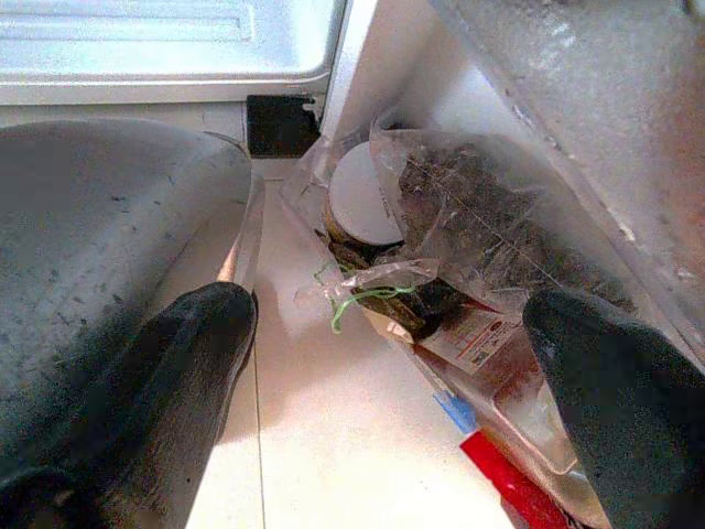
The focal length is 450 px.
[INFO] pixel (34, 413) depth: 70 millimetres.
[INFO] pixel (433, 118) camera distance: 315 millimetres.
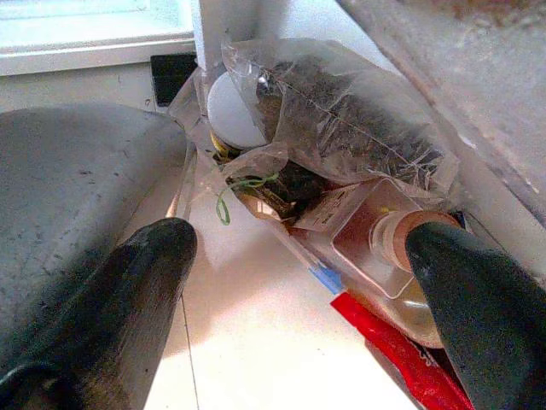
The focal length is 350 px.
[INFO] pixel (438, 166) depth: 187 millimetres.
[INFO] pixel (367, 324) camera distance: 313 millimetres.
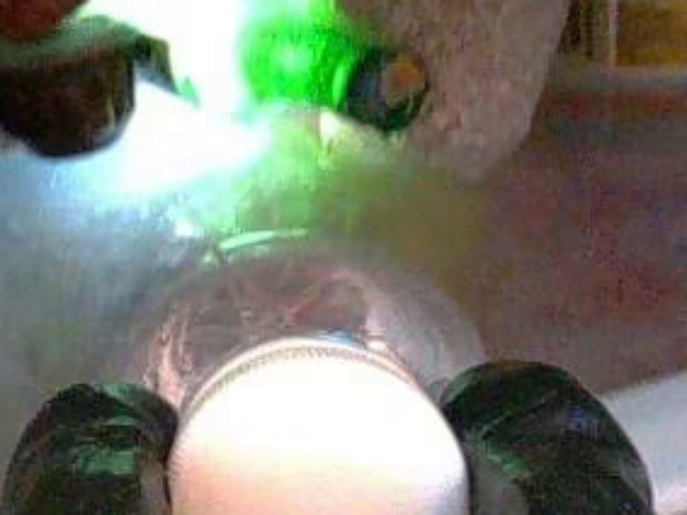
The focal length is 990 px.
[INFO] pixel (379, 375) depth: 90 millimetres.
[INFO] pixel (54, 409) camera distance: 89 millimetres.
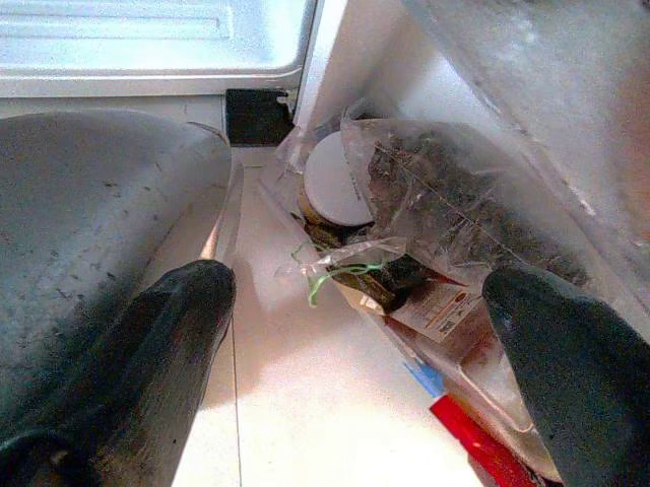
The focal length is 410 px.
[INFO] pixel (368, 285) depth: 330 millimetres.
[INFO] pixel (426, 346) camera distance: 283 millimetres.
